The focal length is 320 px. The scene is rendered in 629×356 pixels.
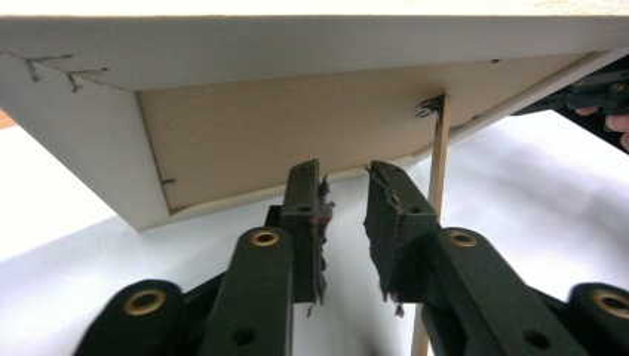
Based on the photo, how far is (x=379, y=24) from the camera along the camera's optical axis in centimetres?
7.3

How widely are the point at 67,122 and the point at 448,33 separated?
92 mm

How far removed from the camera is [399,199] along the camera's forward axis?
0.084 meters

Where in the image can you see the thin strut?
(436, 165)

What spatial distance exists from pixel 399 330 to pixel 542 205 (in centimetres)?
21.3

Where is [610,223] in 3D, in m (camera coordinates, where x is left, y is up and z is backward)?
(-0.296, -0.045, -0.320)

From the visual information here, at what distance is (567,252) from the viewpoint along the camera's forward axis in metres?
0.284

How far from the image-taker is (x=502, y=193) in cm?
31.7

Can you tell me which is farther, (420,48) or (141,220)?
(141,220)

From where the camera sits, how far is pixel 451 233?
73 mm

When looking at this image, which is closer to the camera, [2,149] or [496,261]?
[496,261]

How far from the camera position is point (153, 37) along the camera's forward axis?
0.047 meters

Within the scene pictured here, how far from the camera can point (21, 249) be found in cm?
19.6

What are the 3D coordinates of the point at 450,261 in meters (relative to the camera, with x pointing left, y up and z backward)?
(-0.027, -0.017, -0.064)

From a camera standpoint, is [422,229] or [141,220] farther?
[141,220]

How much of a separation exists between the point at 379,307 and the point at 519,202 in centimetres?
19.5

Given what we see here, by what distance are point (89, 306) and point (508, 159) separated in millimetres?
395

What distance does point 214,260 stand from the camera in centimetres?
21.7
